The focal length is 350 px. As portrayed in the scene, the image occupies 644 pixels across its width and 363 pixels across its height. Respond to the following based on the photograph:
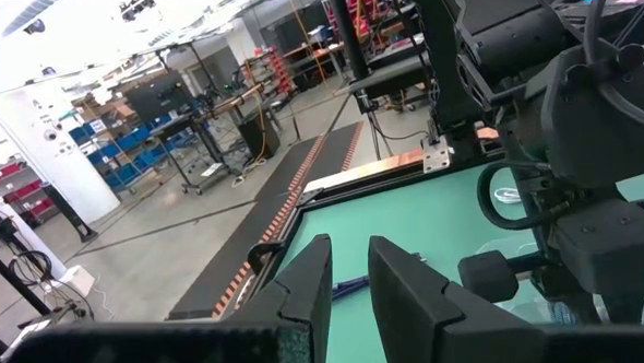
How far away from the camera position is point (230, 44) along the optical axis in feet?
19.101

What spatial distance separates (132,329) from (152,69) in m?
6.515

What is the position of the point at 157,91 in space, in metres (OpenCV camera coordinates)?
(-2.218, -1.214, 4.737)

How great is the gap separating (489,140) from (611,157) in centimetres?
54.5

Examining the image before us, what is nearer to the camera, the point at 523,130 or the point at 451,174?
the point at 523,130

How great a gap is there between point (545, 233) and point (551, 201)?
2.4 cm

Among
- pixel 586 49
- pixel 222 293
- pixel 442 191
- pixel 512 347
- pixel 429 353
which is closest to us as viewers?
pixel 512 347

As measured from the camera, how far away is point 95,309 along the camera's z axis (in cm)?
332.1

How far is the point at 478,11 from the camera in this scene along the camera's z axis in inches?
10.07

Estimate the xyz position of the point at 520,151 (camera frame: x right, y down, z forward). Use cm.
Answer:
(14.3, -2.2, 25.6)

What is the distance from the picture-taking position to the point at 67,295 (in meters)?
3.398

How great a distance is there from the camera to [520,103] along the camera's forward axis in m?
0.231

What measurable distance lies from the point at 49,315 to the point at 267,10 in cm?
503.9

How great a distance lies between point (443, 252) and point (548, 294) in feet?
0.850

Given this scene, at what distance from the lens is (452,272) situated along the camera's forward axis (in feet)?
1.584

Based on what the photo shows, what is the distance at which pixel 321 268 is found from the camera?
8.0 centimetres

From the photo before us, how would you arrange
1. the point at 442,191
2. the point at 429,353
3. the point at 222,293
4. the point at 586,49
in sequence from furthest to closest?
the point at 222,293
the point at 442,191
the point at 586,49
the point at 429,353

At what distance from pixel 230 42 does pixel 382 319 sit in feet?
20.906

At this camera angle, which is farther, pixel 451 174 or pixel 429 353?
pixel 451 174

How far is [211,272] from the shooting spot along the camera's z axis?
2918 mm

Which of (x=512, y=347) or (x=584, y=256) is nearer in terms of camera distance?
(x=512, y=347)

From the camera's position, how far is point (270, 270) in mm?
687

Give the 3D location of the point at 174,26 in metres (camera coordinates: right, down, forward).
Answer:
(-2.323, -2.423, 5.518)
